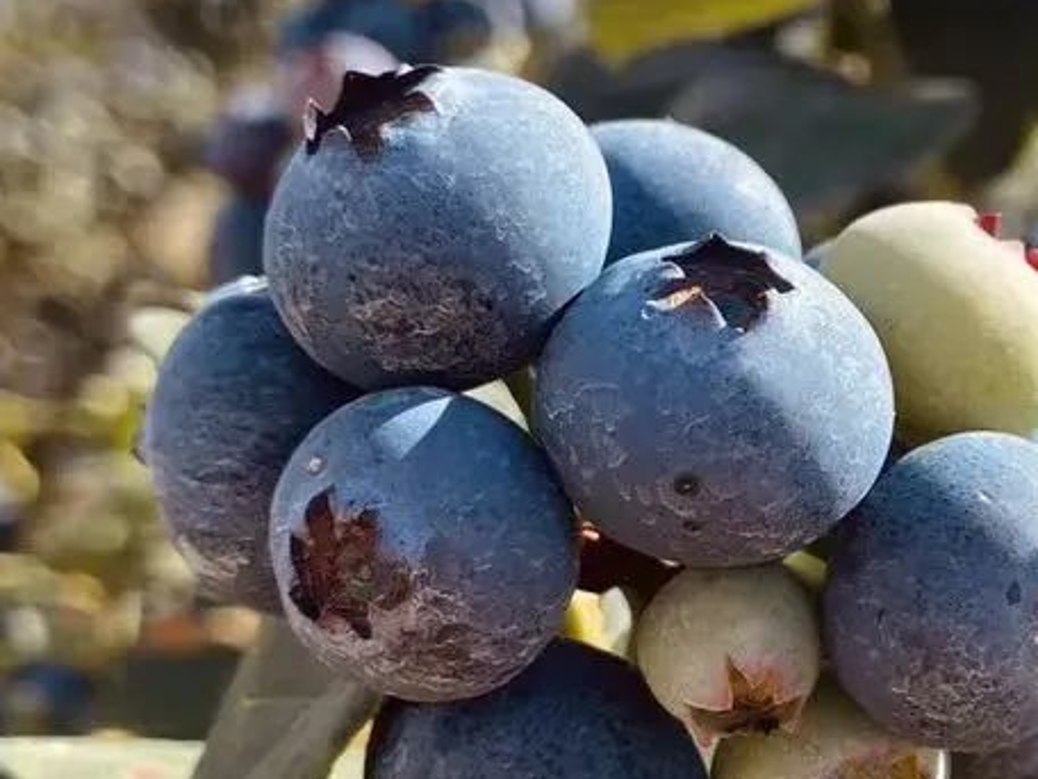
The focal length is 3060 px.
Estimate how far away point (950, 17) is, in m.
0.266
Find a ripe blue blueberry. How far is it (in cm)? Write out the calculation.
Position in the image: (715, 404)
Opposite edges: (558, 326), (868, 490)
Size in the image = sqrt((868 - 558)**2 + (490 - 326)**2) = 351 px
Actual size ~ 1.6 cm
Distance from the camera = focal length * actual size / size in the image = 3060 * 1.6 / 351 = 13.9 cm
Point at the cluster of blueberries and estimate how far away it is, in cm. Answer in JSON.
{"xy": [638, 497], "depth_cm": 13.9}
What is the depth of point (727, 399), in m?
0.138
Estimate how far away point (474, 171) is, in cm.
14.0
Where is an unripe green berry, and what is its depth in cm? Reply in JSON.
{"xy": [957, 315], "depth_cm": 15.4}
